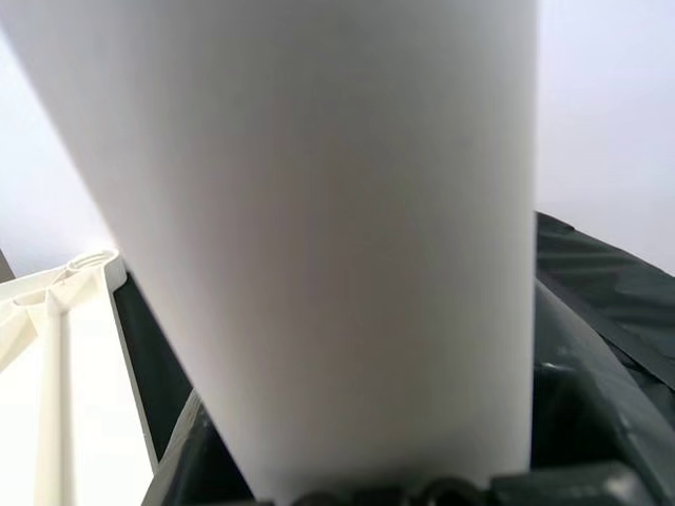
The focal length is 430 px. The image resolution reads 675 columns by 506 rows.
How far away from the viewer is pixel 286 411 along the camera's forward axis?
0.202 feet

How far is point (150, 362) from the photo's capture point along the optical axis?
34.3 cm

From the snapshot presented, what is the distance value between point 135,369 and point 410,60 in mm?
351

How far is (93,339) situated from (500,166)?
384 mm

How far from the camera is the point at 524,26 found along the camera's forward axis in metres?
0.048

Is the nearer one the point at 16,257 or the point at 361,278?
the point at 361,278

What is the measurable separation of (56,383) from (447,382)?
33.3cm

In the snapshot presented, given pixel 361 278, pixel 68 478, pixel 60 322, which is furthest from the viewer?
pixel 60 322

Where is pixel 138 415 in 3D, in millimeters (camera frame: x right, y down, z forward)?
(-132, 111, 281)

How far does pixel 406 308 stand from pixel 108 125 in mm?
41

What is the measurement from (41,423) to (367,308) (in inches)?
11.82

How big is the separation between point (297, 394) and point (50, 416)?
11.40 inches

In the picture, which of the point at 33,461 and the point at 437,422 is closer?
the point at 437,422

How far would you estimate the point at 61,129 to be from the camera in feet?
0.168

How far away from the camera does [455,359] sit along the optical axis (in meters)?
0.060

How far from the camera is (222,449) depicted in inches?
2.71

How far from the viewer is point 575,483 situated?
2.14 inches

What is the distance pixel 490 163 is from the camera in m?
0.051

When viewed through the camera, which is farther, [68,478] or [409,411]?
[68,478]

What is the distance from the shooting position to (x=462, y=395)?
0.062 metres

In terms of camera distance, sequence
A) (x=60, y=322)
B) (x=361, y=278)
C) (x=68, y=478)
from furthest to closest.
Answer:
(x=60, y=322)
(x=68, y=478)
(x=361, y=278)

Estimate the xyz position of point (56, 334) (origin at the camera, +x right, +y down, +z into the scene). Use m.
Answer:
(-0.221, 0.068, 0.334)

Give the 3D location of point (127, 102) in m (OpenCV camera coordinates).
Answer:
(-0.023, -0.016, 0.046)
